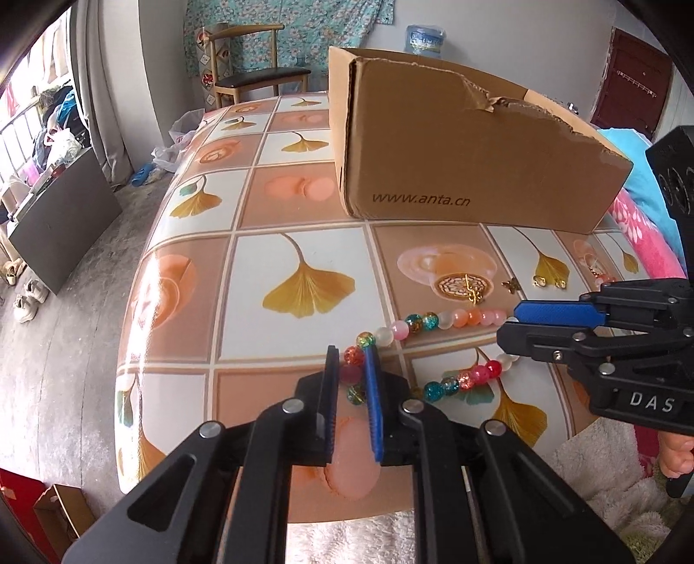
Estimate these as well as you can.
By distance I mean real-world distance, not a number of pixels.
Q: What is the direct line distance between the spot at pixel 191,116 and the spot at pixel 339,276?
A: about 1.627 m
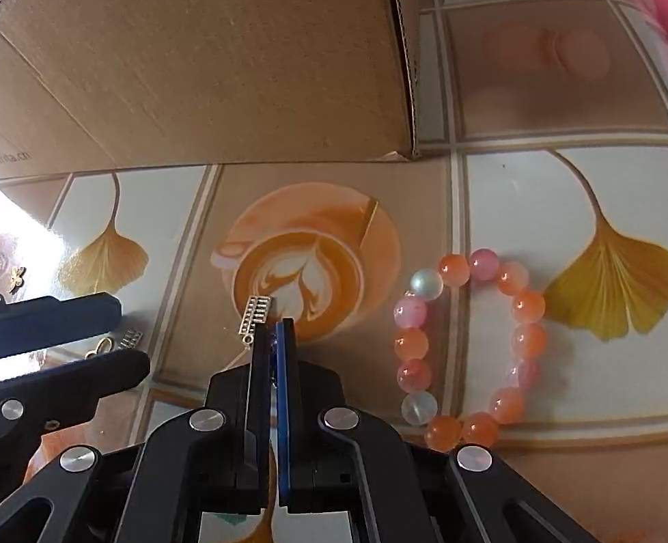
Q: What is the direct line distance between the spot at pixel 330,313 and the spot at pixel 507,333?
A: about 0.054 m
